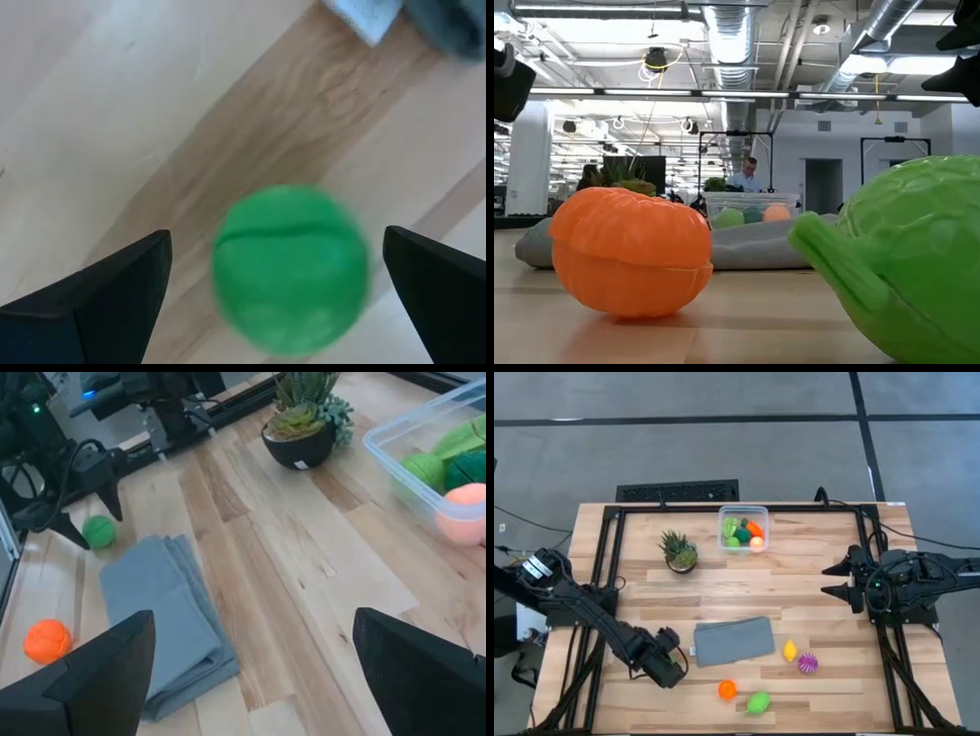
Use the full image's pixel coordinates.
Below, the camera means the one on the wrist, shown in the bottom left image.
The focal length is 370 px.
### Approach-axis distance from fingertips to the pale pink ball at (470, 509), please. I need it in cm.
I'd say 19.0 centimetres.

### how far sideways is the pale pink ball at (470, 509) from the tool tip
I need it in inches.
7.3 inches right to line up with the pale pink ball at (470, 509).

